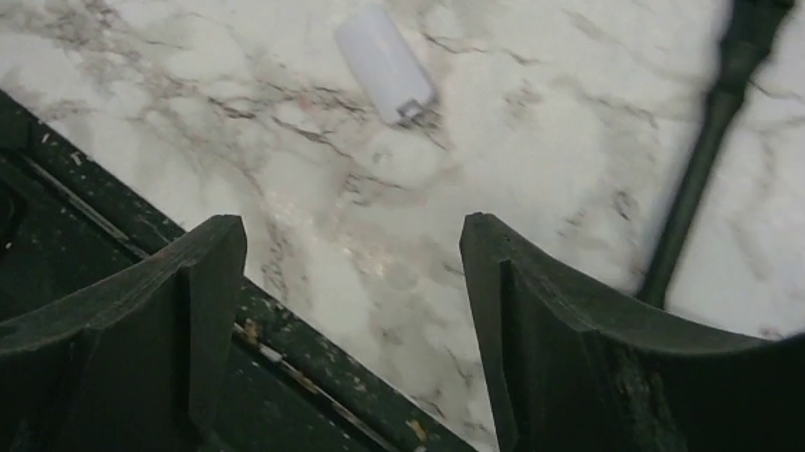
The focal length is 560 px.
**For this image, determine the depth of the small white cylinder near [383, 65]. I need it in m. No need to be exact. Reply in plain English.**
The small white cylinder near [383, 65] sits 0.26 m from the camera.

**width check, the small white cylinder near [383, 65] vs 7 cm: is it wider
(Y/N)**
N

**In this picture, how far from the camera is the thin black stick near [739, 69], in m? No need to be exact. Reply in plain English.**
The camera is separated from the thin black stick near [739, 69] by 0.21 m.

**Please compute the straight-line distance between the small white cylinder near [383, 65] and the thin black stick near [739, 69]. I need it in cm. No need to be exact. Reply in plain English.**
The straight-line distance between the small white cylinder near [383, 65] and the thin black stick near [739, 69] is 14 cm.

